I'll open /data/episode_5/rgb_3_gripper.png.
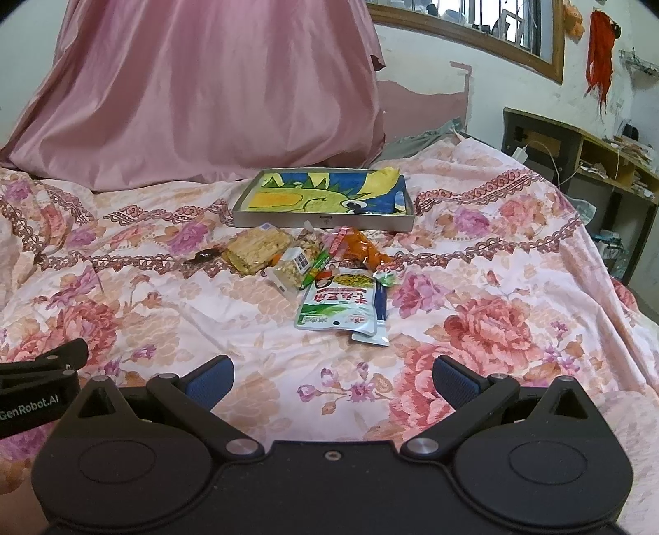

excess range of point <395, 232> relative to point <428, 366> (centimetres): 25.2
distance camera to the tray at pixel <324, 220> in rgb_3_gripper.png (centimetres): 56.7
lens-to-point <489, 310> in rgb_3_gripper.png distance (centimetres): 39.2
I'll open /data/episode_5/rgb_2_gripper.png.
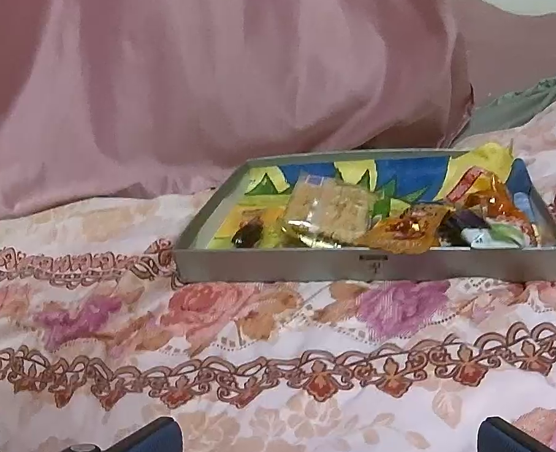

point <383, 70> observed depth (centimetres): 68.2
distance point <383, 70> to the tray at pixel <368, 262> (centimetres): 42.3
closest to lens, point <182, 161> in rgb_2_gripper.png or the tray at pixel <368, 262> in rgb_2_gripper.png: tray at pixel <368, 262> in rgb_2_gripper.png
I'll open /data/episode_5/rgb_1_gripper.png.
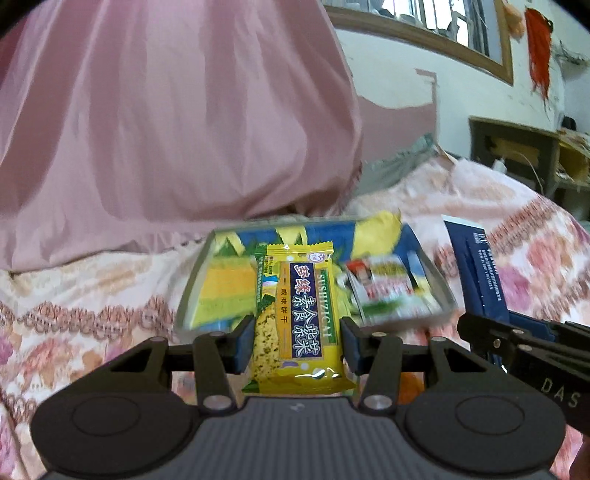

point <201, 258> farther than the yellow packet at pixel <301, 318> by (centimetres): 28.0
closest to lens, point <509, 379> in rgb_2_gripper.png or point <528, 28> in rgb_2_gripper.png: point <509, 379> in rgb_2_gripper.png
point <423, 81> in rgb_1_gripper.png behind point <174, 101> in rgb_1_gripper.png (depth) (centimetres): 24.9
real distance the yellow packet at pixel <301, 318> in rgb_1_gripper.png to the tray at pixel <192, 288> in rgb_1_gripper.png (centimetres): 27.2
